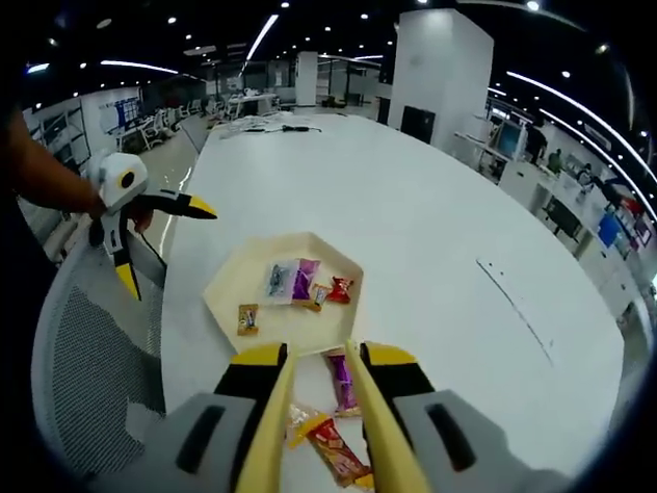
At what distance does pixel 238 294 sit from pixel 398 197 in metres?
0.45

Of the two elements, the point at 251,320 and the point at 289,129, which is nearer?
the point at 251,320

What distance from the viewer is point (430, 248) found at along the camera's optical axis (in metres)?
0.40

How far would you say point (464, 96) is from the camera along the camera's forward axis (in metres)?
1.96

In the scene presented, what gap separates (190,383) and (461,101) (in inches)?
131.38

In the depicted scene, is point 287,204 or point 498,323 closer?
point 498,323

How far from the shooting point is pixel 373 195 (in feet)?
1.77

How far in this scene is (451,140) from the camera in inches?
90.36

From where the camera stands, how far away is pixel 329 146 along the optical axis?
2.744ft

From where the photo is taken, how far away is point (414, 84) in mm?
2224

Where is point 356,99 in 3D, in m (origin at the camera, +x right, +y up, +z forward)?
(0.762, 4.010, 4.969)

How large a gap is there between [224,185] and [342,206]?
0.33 meters

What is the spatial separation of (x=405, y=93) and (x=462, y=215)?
292.9cm

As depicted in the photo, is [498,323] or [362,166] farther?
[362,166]

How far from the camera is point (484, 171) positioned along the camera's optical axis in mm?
2480

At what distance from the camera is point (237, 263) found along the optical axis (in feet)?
1.02

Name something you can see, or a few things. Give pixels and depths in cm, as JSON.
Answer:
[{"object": "white table", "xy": [432, 226], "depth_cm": 45.7}, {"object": "purple packet", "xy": [342, 384], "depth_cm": 20.2}, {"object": "tray", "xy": [230, 293], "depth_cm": 28.5}]

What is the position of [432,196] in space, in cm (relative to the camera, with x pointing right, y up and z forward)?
(30.2, 14.6, 57.2)
